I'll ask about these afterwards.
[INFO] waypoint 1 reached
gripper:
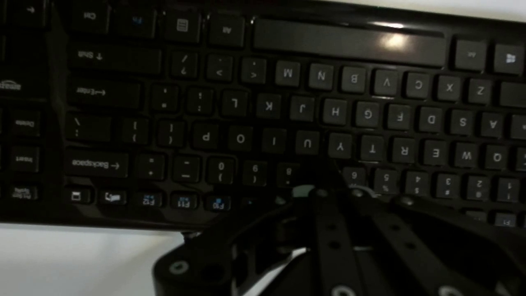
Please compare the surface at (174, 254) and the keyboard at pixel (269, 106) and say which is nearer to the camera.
the surface at (174, 254)

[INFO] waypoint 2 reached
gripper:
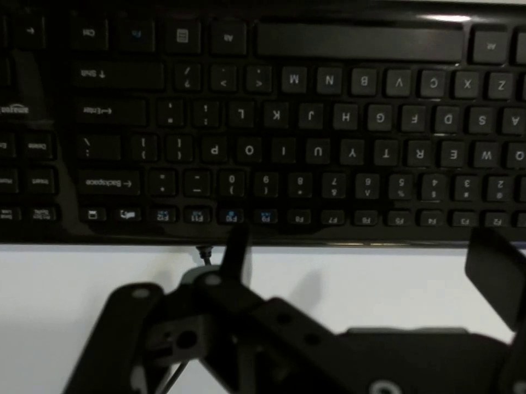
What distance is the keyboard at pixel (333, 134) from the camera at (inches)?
8.7 inches

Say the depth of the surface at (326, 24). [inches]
8.3 inches

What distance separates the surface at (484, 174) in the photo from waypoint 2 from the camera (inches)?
8.8 inches

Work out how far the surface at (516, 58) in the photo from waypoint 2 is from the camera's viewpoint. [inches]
8.3 inches

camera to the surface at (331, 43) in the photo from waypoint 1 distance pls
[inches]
6.6 inches

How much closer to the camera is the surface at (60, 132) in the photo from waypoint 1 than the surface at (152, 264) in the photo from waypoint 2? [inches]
3.6 inches

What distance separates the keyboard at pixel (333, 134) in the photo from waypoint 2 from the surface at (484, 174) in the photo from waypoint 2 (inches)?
3.5 inches

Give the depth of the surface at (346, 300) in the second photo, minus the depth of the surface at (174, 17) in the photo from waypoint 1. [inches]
3.8 inches

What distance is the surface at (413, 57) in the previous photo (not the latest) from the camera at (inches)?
6.8 inches

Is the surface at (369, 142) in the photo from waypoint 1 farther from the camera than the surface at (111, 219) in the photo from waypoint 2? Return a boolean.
false

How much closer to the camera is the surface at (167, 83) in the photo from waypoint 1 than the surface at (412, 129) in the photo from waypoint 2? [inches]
2.1 inches

